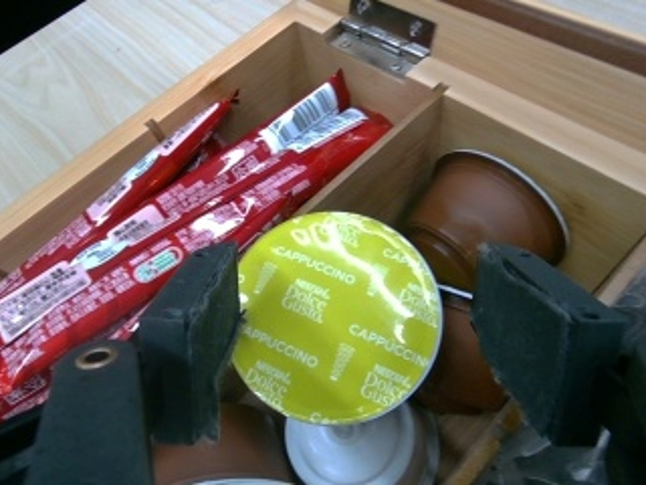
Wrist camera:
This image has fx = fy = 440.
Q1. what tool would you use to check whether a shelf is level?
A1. a spirit level

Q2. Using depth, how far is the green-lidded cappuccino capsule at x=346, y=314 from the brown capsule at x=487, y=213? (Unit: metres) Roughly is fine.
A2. 0.06 metres.

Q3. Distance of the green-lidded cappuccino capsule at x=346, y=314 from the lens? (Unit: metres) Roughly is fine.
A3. 0.11 metres.

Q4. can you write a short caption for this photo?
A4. a gripper reaches into a divided wooden box of coffee capsules and red packets.

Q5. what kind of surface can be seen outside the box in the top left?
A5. a light wood-grain surface

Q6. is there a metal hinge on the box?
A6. yes, there's a metal hinge at the back edge of the box.

